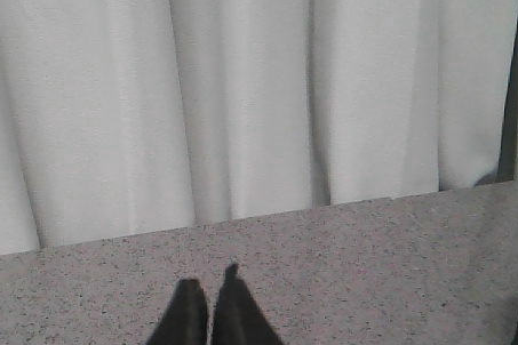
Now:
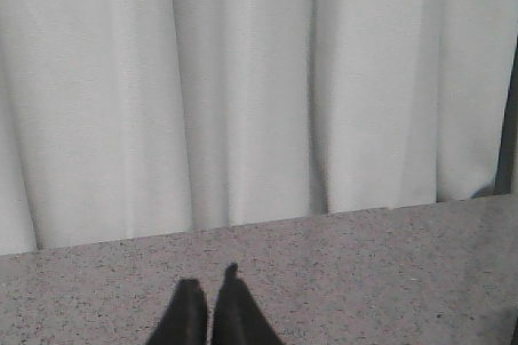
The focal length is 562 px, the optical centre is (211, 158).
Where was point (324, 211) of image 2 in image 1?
[326, 203]
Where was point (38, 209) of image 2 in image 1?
[40, 208]
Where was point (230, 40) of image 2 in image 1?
[228, 33]
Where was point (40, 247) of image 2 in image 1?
[43, 245]
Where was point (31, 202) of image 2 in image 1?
[33, 201]
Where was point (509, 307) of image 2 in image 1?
[514, 294]
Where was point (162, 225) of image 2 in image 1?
[165, 221]
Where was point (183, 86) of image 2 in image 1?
[182, 81]
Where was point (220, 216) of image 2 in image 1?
[222, 210]
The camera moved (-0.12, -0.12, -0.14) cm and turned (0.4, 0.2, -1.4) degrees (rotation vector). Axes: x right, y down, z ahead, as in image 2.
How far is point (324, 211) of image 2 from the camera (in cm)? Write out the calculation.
Match in image 1: (326, 203)
Lens distortion: small
With the camera's turn undone = (326, 203) rotated by (-0.4, -0.2, 1.4) degrees = (323, 210)
Disparity in x = 323 - 324 = -1 px, too small to triangulate
Depth ≈ 64.6 cm
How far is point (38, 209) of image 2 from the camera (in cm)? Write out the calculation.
Match in image 1: (40, 208)
Lens distortion: small
With the camera's turn undone = (40, 208) rotated by (-0.4, -0.2, 1.4) degrees = (37, 208)
Disparity in x = 37 - 38 = -1 px, too small to triangulate
Depth ≈ 57.9 cm
